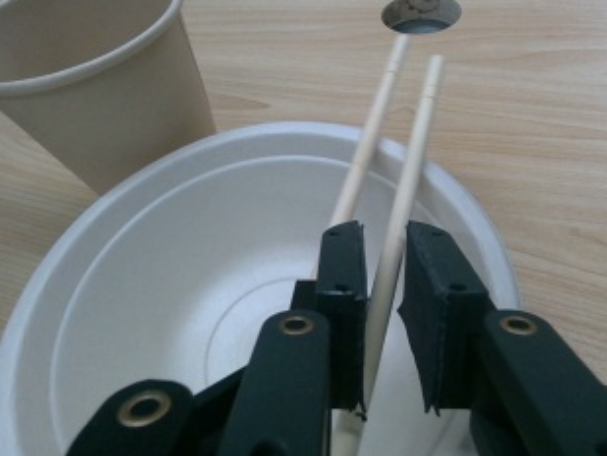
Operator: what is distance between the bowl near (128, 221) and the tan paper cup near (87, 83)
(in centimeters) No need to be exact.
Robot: 5 cm
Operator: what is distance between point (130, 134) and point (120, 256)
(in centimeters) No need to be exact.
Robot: 4 cm
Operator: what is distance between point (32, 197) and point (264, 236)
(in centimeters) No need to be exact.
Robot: 14 cm
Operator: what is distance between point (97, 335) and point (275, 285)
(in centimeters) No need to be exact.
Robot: 6 cm
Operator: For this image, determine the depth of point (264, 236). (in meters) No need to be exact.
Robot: 0.17 m
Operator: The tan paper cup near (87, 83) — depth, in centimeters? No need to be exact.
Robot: 13 cm
